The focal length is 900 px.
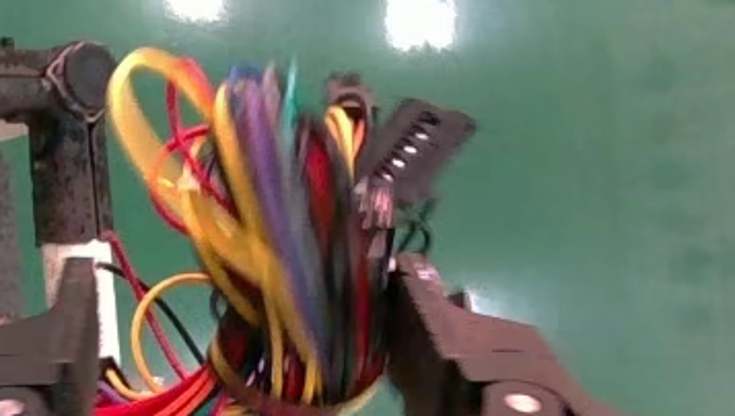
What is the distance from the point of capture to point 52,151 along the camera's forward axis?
32.3 centimetres

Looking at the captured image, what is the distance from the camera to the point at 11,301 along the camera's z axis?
0.37 metres

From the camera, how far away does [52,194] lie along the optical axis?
321mm

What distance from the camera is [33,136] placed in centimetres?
32.5

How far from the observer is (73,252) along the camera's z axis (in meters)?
0.32

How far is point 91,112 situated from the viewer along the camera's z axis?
0.33m
